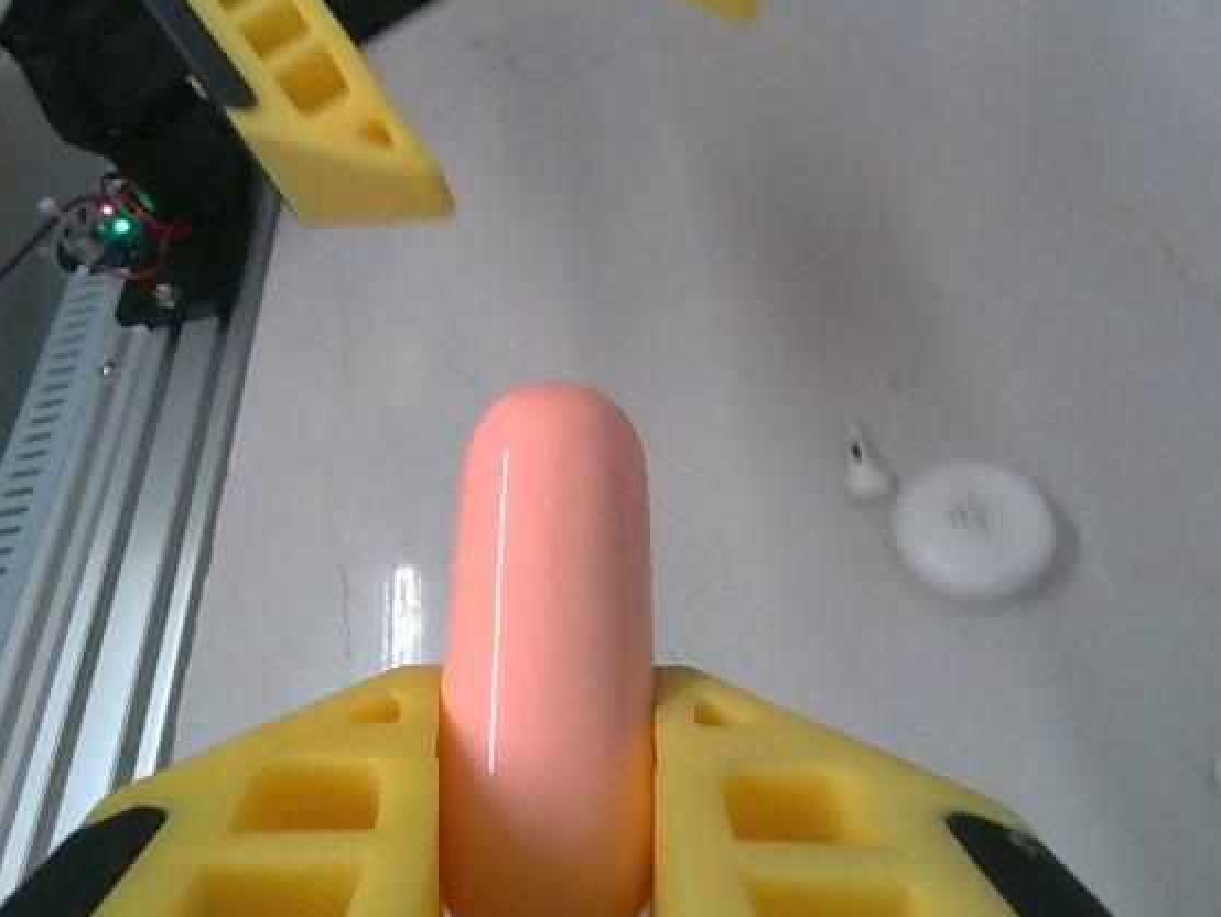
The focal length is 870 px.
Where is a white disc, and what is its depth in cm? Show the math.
Pixel: (973, 530)
Edge pixels: (974, 461), (974, 600)
Apparent size = 600 - 461 = 139 px
Actual size ≈ 4.8 cm
Depth = focal length * actual size / apparent size = 870 * 4.8 / 139 = 30.0 cm
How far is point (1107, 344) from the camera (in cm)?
32.4
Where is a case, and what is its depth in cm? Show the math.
Pixel: (552, 607)
Edge pixels: (446, 659), (653, 659)
Apparent size = 653 - 446 = 207 px
Actual size ≈ 2.0 cm
Depth = focal length * actual size / apparent size = 870 * 2.0 / 207 = 8.4 cm
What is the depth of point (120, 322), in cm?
47.3
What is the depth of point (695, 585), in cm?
31.3
